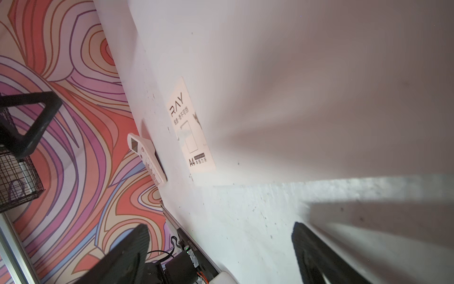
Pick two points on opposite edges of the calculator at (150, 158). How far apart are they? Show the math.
Physical size ≈ 13.7 cm
Edges: (132, 133), (166, 181)
Apparent size = √((166 − 132)² + (181 − 133)²) = 59 px
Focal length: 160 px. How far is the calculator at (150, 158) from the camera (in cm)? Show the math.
Distance from the camera = focal length × physical size ÷ apparent size = 160 × 13.7 ÷ 59 = 37.2 cm
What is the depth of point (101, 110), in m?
0.54
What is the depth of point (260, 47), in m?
0.08
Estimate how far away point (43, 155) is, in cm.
46.2
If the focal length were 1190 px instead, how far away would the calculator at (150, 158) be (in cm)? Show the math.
Distance from the camera = focal length × physical size ÷ apparent size = 1190 × 13.7 ÷ 59 = 276.3 cm
